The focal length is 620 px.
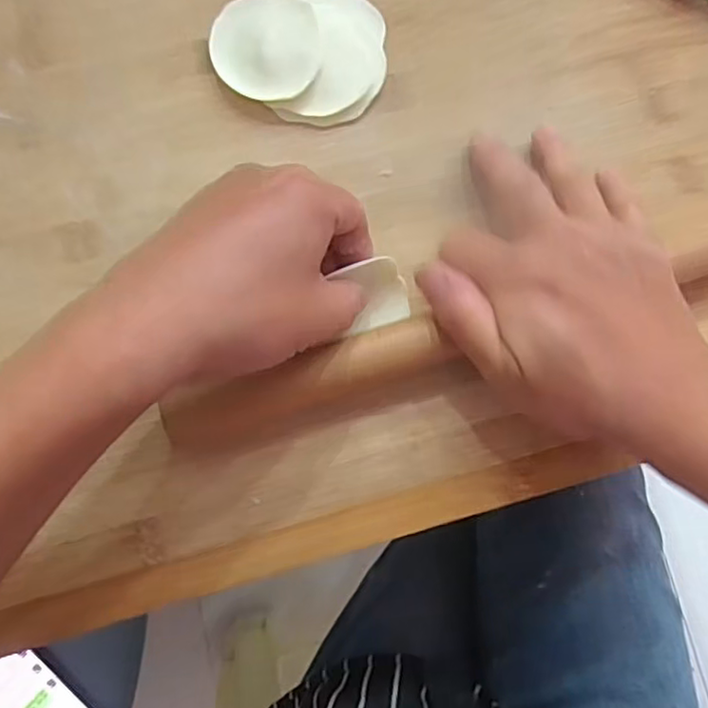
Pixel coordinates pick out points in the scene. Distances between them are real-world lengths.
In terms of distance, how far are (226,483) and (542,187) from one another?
209 millimetres

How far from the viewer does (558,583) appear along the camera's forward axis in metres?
0.423

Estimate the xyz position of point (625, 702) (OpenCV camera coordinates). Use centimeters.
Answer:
(18.0, 23.1, 40.0)

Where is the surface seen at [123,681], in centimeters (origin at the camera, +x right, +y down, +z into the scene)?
(-21.8, 30.9, 56.5)

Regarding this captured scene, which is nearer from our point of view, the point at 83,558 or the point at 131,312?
the point at 131,312

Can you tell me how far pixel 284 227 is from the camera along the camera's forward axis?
0.233 metres

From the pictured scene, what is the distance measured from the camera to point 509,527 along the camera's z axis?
0.449m

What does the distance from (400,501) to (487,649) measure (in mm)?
229

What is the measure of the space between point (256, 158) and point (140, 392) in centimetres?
18.2

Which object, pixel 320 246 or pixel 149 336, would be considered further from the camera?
pixel 320 246

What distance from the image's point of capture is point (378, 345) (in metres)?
0.288

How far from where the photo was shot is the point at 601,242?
0.278 m

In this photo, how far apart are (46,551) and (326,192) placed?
0.206 meters

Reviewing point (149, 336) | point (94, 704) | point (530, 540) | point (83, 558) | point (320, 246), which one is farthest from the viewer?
point (94, 704)

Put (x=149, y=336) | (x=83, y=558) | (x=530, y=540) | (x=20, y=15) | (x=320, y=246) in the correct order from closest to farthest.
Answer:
(x=149, y=336) < (x=320, y=246) < (x=83, y=558) < (x=20, y=15) < (x=530, y=540)

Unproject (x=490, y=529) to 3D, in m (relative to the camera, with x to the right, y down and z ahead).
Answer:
(0.106, 0.137, 0.473)

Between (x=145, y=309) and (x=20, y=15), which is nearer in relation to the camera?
(x=145, y=309)

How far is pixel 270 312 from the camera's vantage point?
226mm

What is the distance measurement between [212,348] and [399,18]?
0.793 ft

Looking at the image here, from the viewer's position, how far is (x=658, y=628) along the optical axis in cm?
41.6

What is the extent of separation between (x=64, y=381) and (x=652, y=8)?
377mm

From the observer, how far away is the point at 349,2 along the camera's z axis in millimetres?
344

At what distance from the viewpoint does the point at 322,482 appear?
29.8 cm
